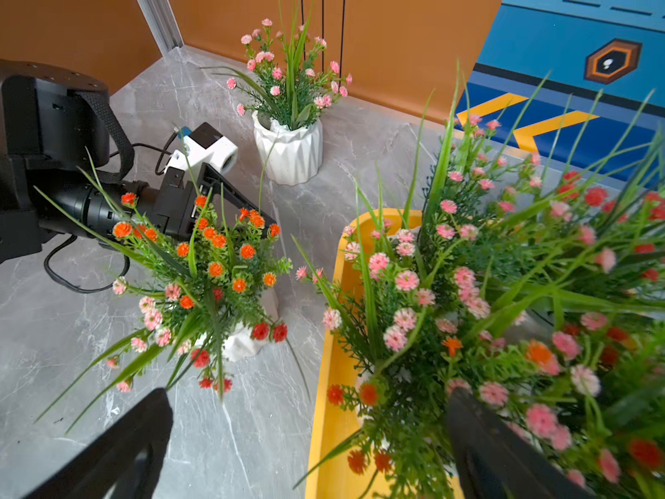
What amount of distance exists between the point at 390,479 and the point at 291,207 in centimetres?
30.2

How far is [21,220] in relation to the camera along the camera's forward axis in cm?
18.6

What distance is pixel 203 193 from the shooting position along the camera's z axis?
226 millimetres

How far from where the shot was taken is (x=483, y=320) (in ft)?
0.515

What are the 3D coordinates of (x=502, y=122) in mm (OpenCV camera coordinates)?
(258, -182, 452)

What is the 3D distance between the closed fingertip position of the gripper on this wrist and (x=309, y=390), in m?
0.201

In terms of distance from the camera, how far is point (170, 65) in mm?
534

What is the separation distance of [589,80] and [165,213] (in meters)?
0.510

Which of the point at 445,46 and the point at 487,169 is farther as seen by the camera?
the point at 445,46

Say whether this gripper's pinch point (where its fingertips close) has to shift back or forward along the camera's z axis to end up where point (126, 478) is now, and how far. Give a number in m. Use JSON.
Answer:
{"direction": "back", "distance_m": 0.021}

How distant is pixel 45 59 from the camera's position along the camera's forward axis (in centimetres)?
42.6

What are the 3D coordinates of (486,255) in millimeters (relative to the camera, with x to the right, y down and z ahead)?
(92, 3, 178)

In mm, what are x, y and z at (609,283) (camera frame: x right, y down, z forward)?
(169, 19, 189)

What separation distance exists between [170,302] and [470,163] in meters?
0.216

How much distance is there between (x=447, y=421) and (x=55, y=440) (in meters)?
0.358

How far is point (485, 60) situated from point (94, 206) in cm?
49.8

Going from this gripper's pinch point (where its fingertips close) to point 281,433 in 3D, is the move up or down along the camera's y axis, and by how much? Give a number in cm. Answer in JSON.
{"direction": "down", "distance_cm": 11.2}

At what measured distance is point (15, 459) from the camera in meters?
0.240

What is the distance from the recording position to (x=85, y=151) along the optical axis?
0.207 m

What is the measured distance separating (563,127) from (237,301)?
0.501 meters

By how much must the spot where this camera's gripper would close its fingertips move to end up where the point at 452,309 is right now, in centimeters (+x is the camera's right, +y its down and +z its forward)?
(7.5, -1.8, 6.9)

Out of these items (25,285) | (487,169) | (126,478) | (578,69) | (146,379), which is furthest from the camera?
(578,69)

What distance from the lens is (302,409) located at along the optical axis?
271 millimetres

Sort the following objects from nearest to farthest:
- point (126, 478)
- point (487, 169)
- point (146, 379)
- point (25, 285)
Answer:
point (126, 478) → point (487, 169) → point (146, 379) → point (25, 285)

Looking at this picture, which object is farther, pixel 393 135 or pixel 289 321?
pixel 393 135

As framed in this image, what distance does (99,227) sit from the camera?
225 millimetres

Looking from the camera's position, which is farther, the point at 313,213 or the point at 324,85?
the point at 313,213
